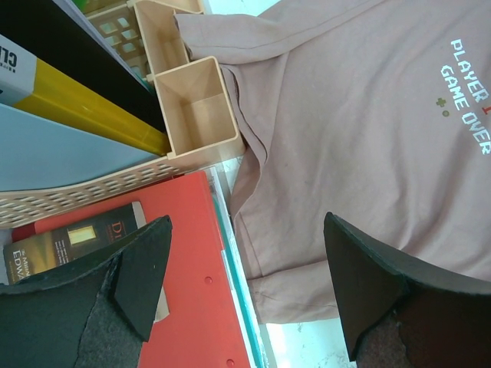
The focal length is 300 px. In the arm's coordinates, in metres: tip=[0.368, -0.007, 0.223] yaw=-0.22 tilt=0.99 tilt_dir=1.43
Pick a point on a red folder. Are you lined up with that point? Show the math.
Red folder: at (198, 336)
Going straight down, the gripper lands at: (270, 219)
Gap right in the image ~ -0.076 m
Gap up in the image ~ -0.124 m
Image right, in the arm's axes = (cos(yaw), sin(yaw)) = (cos(-0.22), sin(-0.22)) = (0.976, -0.218)
Image up, in the arm's axes = (-sin(yaw), cos(yaw)) = (0.218, 0.976)
Move = gap right * image right + gap up * image up = -0.076 * (0.976, -0.218) + (-0.124) * (0.218, 0.976) = (-0.101, -0.104) m
Target = tip + move = (0.368, -0.007) + (-0.101, -0.104) = (0.267, -0.111) m
Length of the move = sqrt((-0.101)**2 + (-0.104)**2) = 0.145 m
Lined up (within 0.02 m)? 0.145 >= 0.02, so no
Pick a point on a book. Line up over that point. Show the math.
Book: at (43, 252)
Going straight down, the gripper lands at: (270, 219)
Gap right in the image ~ -0.269 m
Gap up in the image ~ -0.039 m
Image right, in the arm's axes = (cos(yaw), sin(yaw)) = (cos(-0.22), sin(-0.22)) = (0.976, -0.218)
Image up, in the arm's axes = (-sin(yaw), cos(yaw)) = (0.218, 0.976)
Move = gap right * image right + gap up * image up = -0.269 * (0.976, -0.218) + (-0.039) * (0.218, 0.976) = (-0.271, 0.021) m
Target = tip + move = (0.368, -0.007) + (-0.271, 0.021) = (0.097, 0.014) m
Length of the move = sqrt((-0.271)**2 + 0.021**2) = 0.272 m
Lined up before the move (within 0.02 m)? 0.272 >= 0.02, so no
